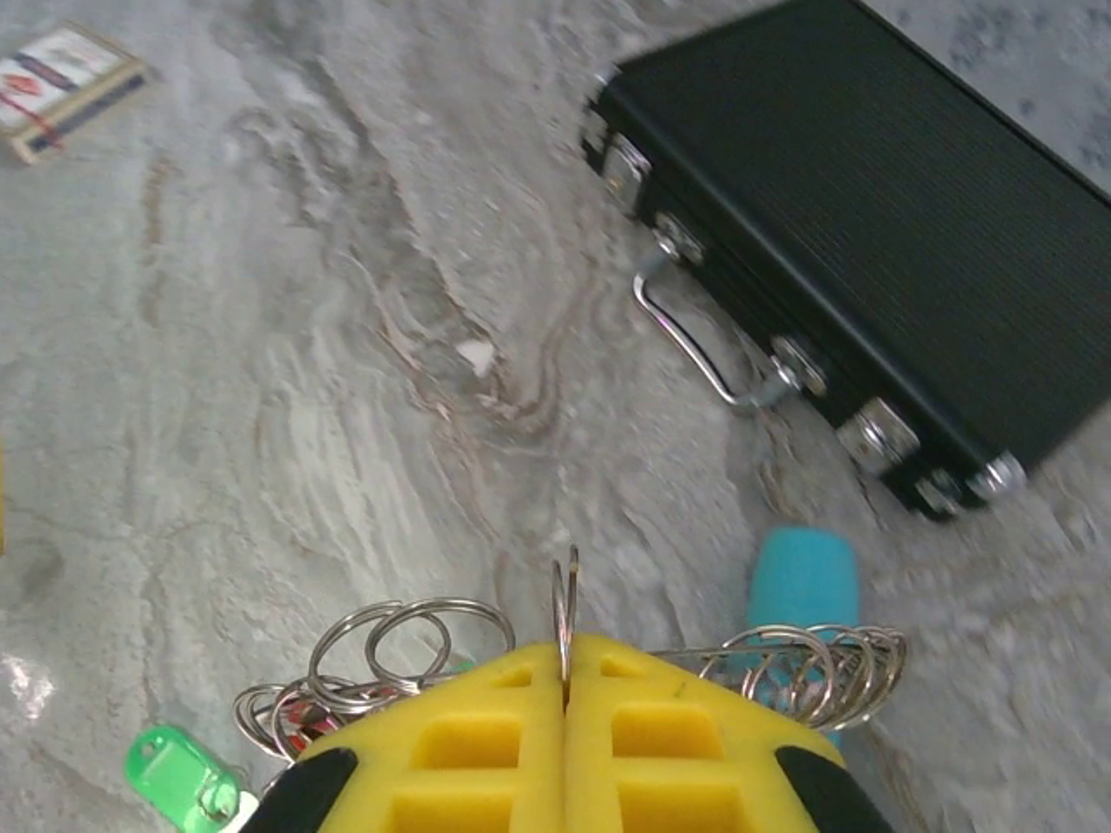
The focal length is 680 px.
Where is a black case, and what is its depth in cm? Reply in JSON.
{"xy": [908, 252], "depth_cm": 33.3}
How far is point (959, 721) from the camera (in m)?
0.297
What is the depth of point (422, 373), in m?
0.345
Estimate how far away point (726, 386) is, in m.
0.354
